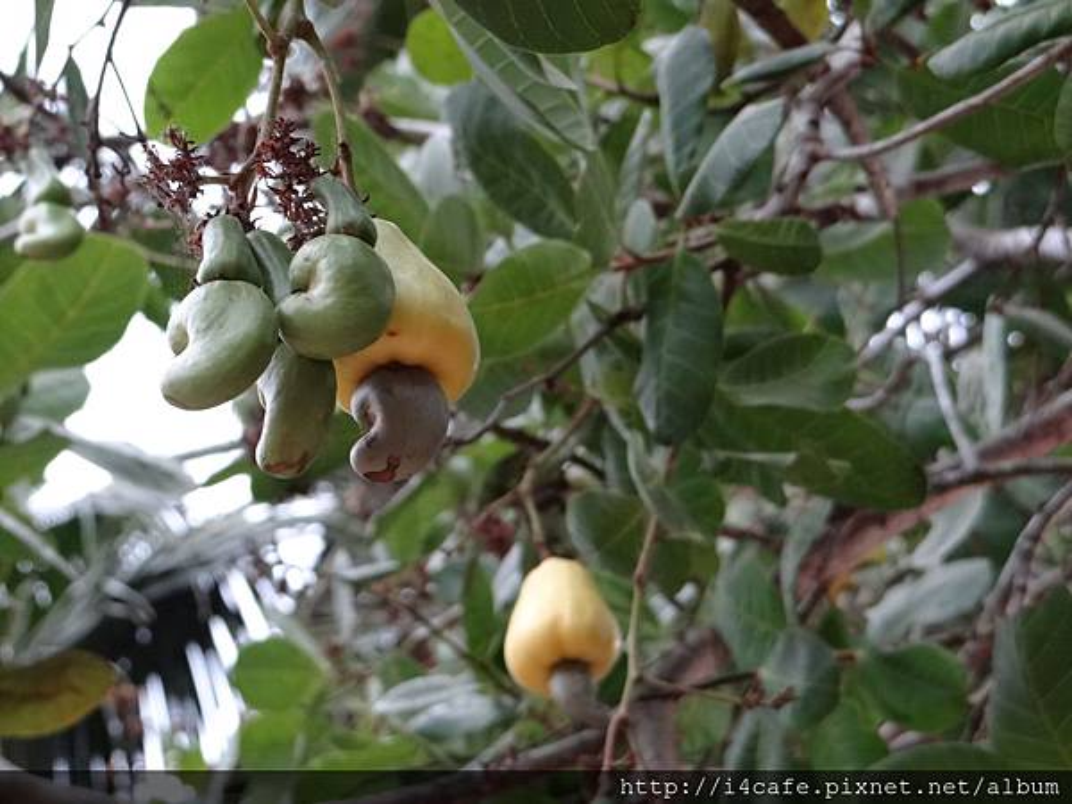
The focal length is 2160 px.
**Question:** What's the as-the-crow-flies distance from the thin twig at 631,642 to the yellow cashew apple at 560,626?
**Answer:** 4.2 cm

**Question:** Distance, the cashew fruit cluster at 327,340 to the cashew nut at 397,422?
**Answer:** 4.3 cm

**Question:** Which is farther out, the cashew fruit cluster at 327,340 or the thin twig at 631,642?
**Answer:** the thin twig

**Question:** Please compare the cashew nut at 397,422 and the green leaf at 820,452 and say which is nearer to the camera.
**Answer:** the cashew nut

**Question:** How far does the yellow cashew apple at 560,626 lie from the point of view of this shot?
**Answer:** 92.0 cm

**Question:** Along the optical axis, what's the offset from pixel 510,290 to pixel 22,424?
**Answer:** 13.3 cm

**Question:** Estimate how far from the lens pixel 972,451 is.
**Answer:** 105.4 cm

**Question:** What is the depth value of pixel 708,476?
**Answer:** 99.6 cm

